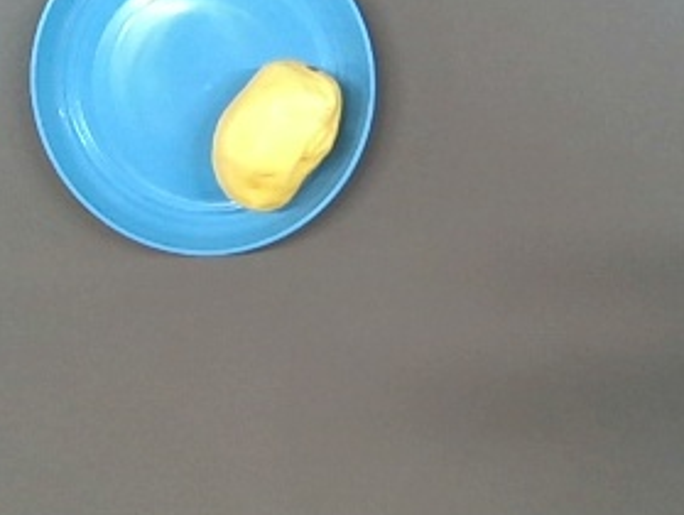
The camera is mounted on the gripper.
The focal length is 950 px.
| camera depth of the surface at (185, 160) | 56.9 centimeters |
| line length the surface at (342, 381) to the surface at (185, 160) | 17.0 centimeters |
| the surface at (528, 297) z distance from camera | 59.9 centimeters |
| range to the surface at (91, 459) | 61.1 centimeters |
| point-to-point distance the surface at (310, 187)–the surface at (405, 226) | 6.6 centimeters |
